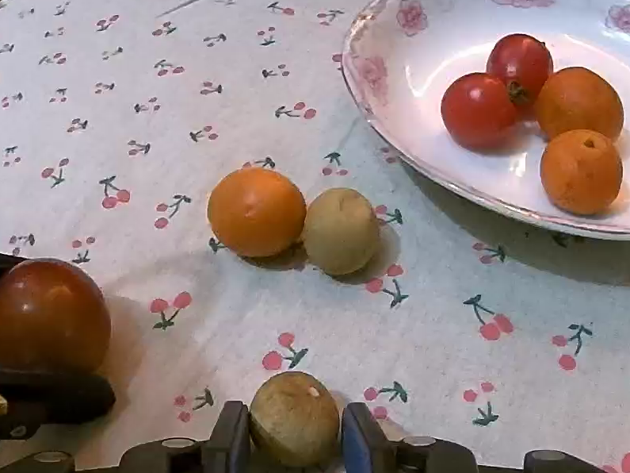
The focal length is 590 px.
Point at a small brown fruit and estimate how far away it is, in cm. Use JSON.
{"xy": [294, 417], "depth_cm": 13.8}
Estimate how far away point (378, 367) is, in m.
0.179
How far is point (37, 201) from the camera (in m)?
0.236
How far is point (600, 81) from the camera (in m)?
0.198
